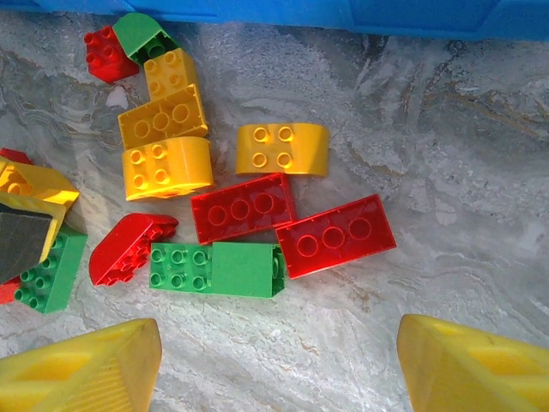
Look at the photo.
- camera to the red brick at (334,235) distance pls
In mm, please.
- 196 mm.
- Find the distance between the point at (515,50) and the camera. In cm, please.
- 19.4 cm.
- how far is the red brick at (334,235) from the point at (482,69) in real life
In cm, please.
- 13.3 cm.
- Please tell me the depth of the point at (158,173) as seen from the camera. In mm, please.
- 206 mm.
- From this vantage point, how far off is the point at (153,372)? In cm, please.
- 9.0 cm.
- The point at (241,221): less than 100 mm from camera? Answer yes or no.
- No.
